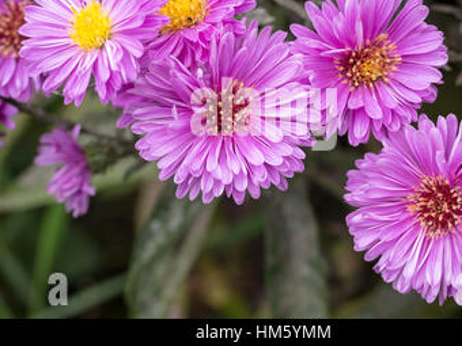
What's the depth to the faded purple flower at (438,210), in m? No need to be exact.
0.20 m
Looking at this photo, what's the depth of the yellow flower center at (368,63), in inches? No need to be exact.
8 in
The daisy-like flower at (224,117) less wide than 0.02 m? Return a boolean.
false
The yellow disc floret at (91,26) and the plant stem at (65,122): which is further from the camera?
the plant stem
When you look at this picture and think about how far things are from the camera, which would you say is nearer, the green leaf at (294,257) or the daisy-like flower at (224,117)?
the daisy-like flower
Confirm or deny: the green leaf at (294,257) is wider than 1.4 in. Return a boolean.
false
